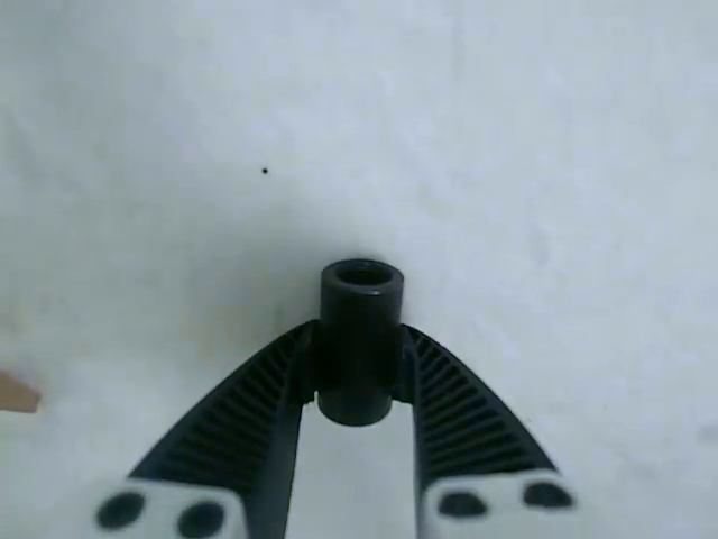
Operator: What depth does the camera see the black sleeve at column 361, row 294 at?
Robot: 12.0cm
Operator: Let me know the depth of pixel column 645, row 71.
Robot: 13.0cm
Operator: Tell me the distance between pixel column 495, row 69 and the black sleeve at column 361, row 294.
Robot: 6.7cm
Operator: Please tell me whether pixel column 511, row 323 or pixel column 596, row 76 is farther from the camera.
Robot: Pixel column 511, row 323
Operator: Say the depth of pixel column 495, row 69.
Robot: 13.0cm
Operator: Going by depth from the camera, is pixel column 331, row 448 the nearer one relative to pixel column 138, row 133? Answer yes or no.
Robot: No
Operator: Along the viewing direction, how far away is pixel column 668, row 67?
Robot: 12.9cm
Operator: In the actual world, pixel column 511, row 323 is how far from pixel column 331, row 448?
Robot: 7.7cm
